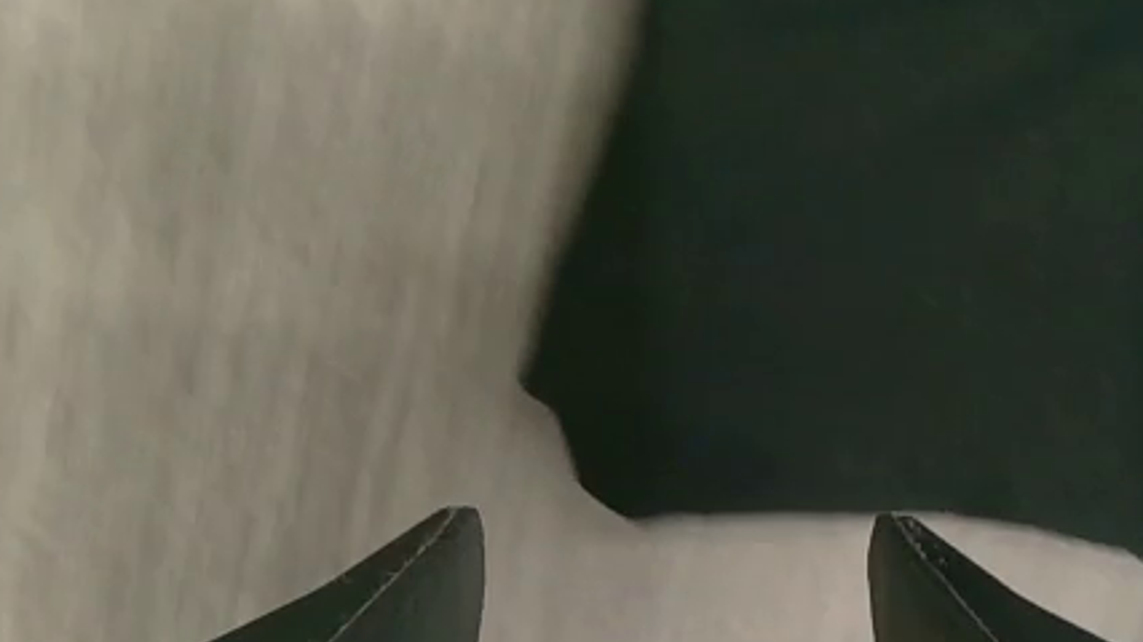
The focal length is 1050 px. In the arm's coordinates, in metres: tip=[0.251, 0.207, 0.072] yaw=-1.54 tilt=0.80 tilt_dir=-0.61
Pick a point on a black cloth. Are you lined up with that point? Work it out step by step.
Black cloth: pixel (1053, 108)
Spot straight below the gripper: (516, 440)
Error right in the image ≈ 0.122 m
Error up in the image ≈ 0.062 m
Image right, in the arm's axes = (cos(yaw), sin(yaw)) = (cos(-1.54), sin(-1.54)) = (0.031, -1.000)
Image up, in the arm's axes = (-sin(yaw), cos(yaw)) = (1.000, 0.031)
Move = error right * image right + error up * image up = 0.122 * (0.031, -1.000) + 0.062 * (1.000, 0.031) = (0.066, -0.120) m
New position = tip + move = (0.251, 0.207) + (0.066, -0.120) = (0.317, 0.087) m
Distance to move = sqrt(0.066^2 + (-0.120)^2) = 0.137 m
Lined up (within 0.02 m)? 0.137 >= 0.02, so no
